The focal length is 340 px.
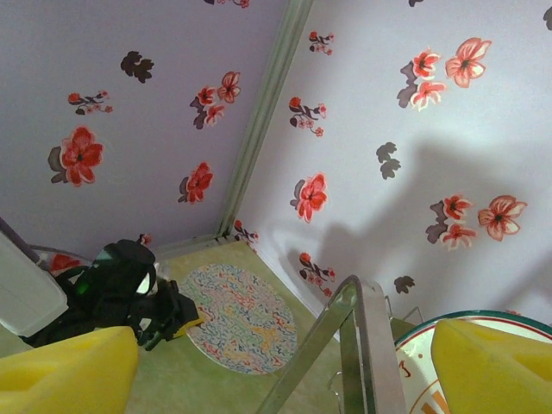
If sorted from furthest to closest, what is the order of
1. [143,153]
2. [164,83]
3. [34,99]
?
1. [143,153]
2. [164,83]
3. [34,99]

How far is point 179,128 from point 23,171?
28.2 cm

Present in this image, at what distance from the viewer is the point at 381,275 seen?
0.658 metres

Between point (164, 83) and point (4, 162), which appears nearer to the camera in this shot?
point (4, 162)

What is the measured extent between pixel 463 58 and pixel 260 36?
1.269 feet

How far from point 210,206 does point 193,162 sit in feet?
0.516

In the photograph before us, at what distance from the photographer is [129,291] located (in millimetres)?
456

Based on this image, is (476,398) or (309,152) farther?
(309,152)

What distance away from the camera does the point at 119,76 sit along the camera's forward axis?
562 millimetres

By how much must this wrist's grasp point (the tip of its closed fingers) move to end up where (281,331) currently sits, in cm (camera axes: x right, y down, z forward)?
(0.5, 21.1, 57.7)

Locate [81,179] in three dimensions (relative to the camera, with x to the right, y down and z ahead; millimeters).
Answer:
(-368, -52, 624)

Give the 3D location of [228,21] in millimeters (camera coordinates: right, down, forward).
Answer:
(-94, -350, 626)

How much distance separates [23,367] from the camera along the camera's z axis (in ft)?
0.233

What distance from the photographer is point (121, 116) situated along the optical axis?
604 millimetres

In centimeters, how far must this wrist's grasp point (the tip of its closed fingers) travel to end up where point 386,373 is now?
13.2

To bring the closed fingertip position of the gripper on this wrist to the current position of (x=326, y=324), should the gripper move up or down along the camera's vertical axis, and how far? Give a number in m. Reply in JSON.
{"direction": "down", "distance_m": 0.073}

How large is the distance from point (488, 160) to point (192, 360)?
1.934 ft

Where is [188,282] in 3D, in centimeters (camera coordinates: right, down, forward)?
(-17.5, 14.6, 65.3)

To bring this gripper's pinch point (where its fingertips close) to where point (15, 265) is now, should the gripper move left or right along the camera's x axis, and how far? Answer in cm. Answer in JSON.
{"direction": "left", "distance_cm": 24.8}

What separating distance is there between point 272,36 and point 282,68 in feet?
0.221

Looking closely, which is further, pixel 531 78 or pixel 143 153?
pixel 143 153

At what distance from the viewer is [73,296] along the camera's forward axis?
41.9 centimetres

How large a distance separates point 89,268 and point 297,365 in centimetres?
29.4

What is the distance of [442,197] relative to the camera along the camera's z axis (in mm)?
562

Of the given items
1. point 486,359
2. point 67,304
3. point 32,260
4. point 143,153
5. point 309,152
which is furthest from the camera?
point 309,152

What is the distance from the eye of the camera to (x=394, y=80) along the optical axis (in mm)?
589

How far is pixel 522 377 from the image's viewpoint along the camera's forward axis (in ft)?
0.201
